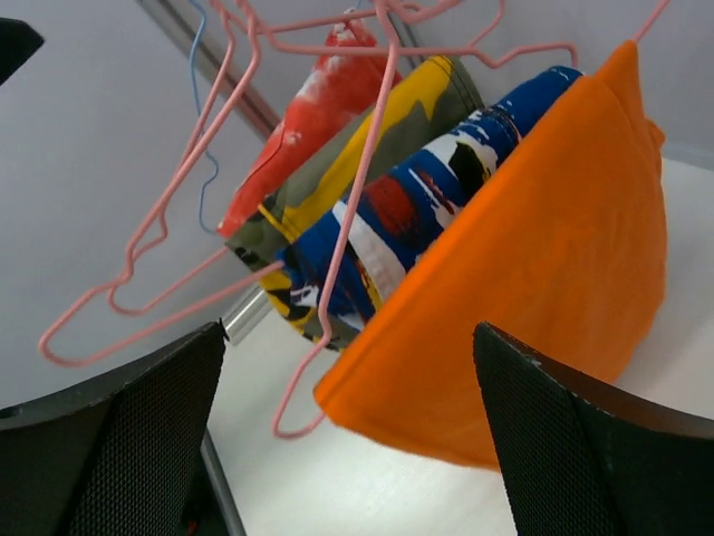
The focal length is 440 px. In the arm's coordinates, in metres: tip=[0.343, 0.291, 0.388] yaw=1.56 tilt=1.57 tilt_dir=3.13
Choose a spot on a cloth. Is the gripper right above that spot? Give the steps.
Cloth: at (551, 257)
Going straight down, the gripper lands at: (541, 520)
Offset right in the picture ≈ 0.075 m
Offset up in the picture ≈ 0.091 m
Picture right, in the arm's axes = (cos(yaw), sin(yaw)) = (cos(1.56), sin(1.56)) = (0.011, 1.000)
Picture up, in the arm's axes = (-sin(yaw), cos(yaw)) = (-1.000, 0.011)
Move = offset right · picture right + offset up · picture up = 0.075 · (0.011, 1.000) + 0.091 · (-1.000, 0.011) = (-0.090, 0.076) m
Target = tip + move = (0.343, 0.291) + (-0.090, 0.076) = (0.253, 0.367) m
Distance to move = √((-0.090)² + 0.076²) = 0.118 m
Lined up (within 0.02 m)? 0.118 ≥ 0.02, so no
